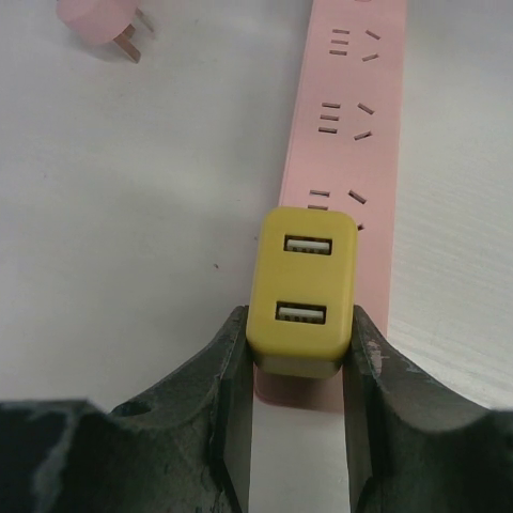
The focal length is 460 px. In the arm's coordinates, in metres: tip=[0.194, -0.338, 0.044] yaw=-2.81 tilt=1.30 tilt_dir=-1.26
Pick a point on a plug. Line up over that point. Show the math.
Plug: pixel (301, 289)
Going straight down, the gripper lands at: (302, 315)
Error right in the picture ≈ -0.001 m
Error up in the picture ≈ -0.004 m
Picture right, in the arm's axes = (cos(yaw), sin(yaw)) = (cos(-2.81), sin(-2.81)) = (-0.946, -0.326)
Picture up, in the arm's axes = (-sin(yaw), cos(yaw)) = (0.326, -0.946)
Move = error right × picture right + error up × picture up = -0.001 × (-0.946, -0.326) + (-0.004) × (0.326, -0.946) = (0.000, 0.004) m
Target = tip + move = (0.194, -0.338) + (0.000, 0.004) = (0.194, -0.334) m
Distance to move = √(0.000² + 0.004²) = 0.004 m
Already lined up (within 0.02 m)? 0.004 < 0.02, so yes
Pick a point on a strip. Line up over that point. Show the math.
Strip: pixel (359, 118)
Going straight down, the gripper lands at: (302, 315)
Error right in the picture ≈ 0.024 m
Error up in the picture ≈ 0.085 m
Picture right, in the arm's axes = (cos(yaw), sin(yaw)) = (cos(-2.81), sin(-2.81)) = (-0.946, -0.326)
Picture up, in the arm's axes = (-sin(yaw), cos(yaw)) = (0.326, -0.946)
Move = error right × picture right + error up × picture up = 0.024 × (-0.946, -0.326) + 0.085 × (0.326, -0.946) = (0.005, -0.088) m
Target = tip + move = (0.194, -0.338) + (0.005, -0.088) = (0.199, -0.426) m
Distance to move = √(0.005² + (-0.088)²) = 0.088 m
Already lined up (within 0.02 m)? 0.088 ≥ 0.02, so no
